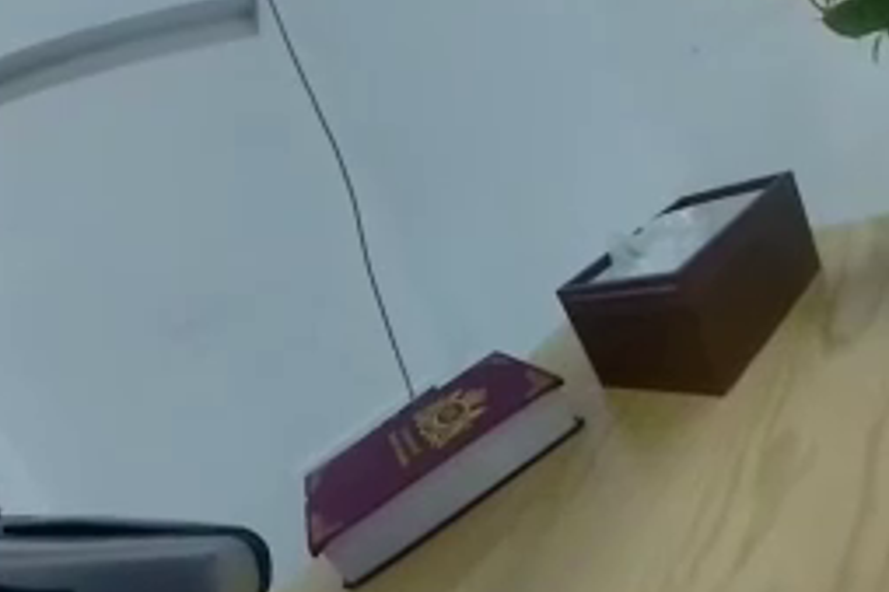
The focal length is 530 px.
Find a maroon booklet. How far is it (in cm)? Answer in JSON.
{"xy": [456, 439], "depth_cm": 38.8}
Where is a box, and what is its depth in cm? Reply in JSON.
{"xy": [691, 327], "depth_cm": 33.8}
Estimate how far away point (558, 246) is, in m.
0.79
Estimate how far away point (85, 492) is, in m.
0.63
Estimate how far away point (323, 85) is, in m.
0.90
